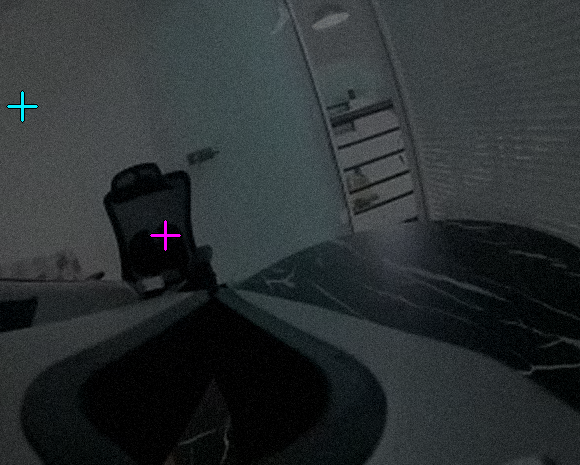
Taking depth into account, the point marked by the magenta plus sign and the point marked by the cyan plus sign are 1.4 meters apart.
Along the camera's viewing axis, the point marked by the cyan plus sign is 1.4 meters out.
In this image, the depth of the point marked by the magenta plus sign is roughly 1.5 meters.
